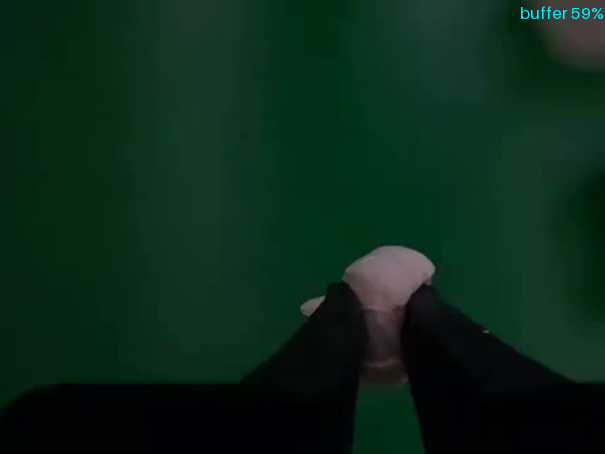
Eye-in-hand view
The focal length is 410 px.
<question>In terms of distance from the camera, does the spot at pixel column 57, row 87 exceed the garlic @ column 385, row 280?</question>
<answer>yes</answer>
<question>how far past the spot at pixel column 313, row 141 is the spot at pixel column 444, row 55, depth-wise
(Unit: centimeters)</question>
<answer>5.3</answer>
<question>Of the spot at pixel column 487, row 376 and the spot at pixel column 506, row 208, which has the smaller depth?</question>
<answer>spot at pixel column 487, row 376</answer>
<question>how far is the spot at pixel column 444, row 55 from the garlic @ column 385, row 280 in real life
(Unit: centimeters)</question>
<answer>27.4</answer>
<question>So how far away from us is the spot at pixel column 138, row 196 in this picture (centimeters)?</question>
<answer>22.9</answer>
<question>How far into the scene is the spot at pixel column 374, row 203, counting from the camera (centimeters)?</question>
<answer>24.6</answer>
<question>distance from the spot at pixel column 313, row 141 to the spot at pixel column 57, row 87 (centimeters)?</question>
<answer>15.1</answer>
